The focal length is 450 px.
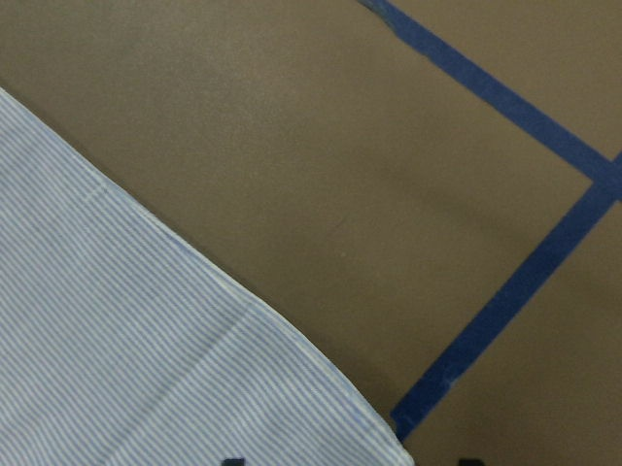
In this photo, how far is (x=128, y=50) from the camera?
206 millimetres

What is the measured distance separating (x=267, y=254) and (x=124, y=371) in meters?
0.073

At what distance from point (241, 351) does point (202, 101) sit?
0.108 meters

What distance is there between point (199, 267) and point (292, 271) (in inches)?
1.49

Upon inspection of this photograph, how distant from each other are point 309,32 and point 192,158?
0.074 metres

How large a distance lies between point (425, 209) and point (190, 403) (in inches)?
4.62

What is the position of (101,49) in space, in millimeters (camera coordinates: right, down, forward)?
(-98, -84, 208)

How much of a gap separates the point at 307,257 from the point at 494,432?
91 millimetres

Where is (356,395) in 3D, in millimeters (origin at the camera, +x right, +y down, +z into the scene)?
(16, 60, 164)

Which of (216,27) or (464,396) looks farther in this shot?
(216,27)

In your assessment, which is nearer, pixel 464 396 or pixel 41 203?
pixel 464 396

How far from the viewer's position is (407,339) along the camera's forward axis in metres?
0.166

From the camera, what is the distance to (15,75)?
21.3cm

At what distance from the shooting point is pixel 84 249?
19.1cm

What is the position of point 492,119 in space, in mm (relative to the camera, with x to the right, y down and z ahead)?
(70, -44, 176)

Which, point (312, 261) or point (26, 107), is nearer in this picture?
point (312, 261)

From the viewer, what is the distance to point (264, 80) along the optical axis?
19.3 centimetres

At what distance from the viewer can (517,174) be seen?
171 mm

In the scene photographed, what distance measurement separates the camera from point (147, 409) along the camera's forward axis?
0.573ft

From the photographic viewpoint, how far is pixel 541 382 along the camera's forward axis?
0.157m

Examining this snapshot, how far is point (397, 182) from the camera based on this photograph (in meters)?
0.177
